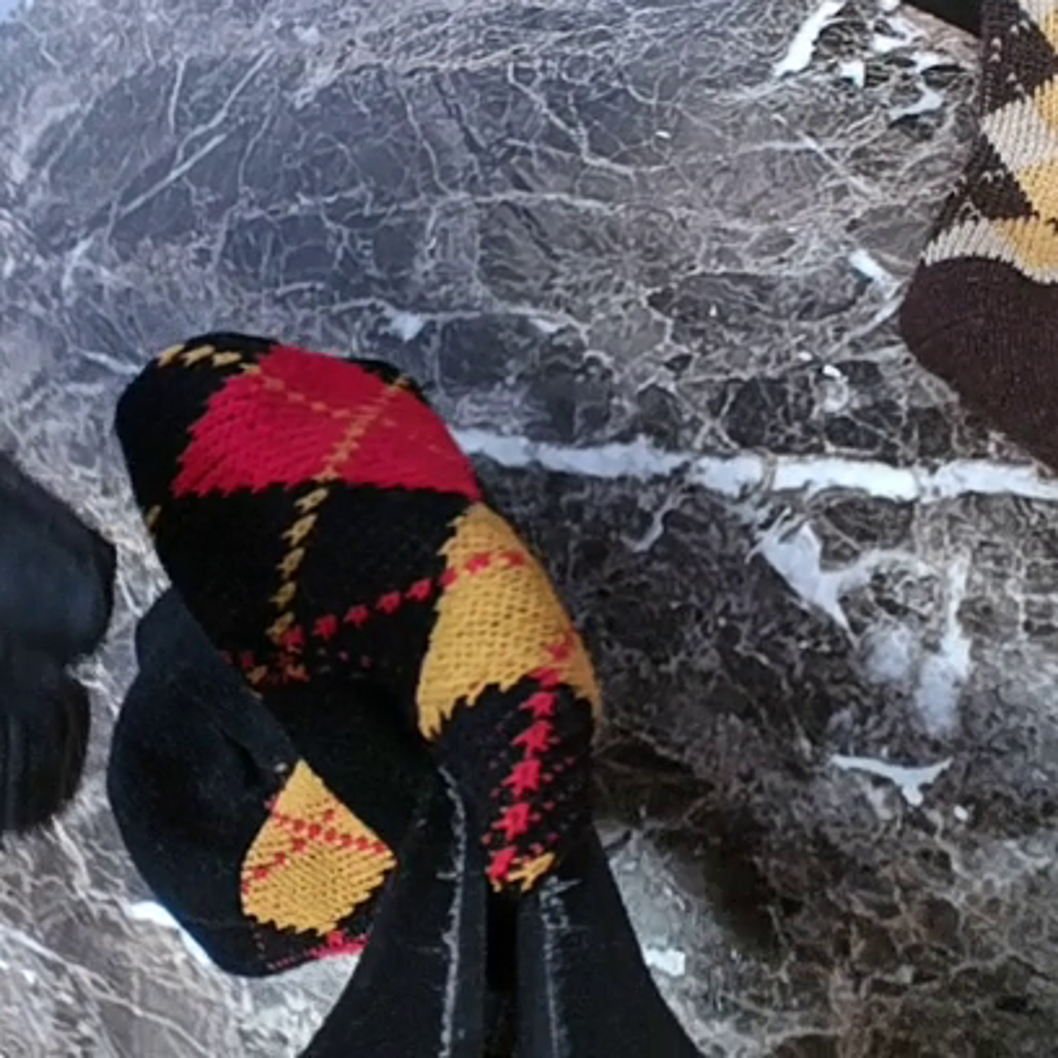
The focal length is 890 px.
I'm curious how wide the sock near [330, 545] is. Reply in plain English. The width across the sock near [330, 545] works out to 34 mm.
How far is the sock near [330, 545] from where the picture was taken? Reply in plain English. The range from the camera to the sock near [330, 545] is 94 mm.
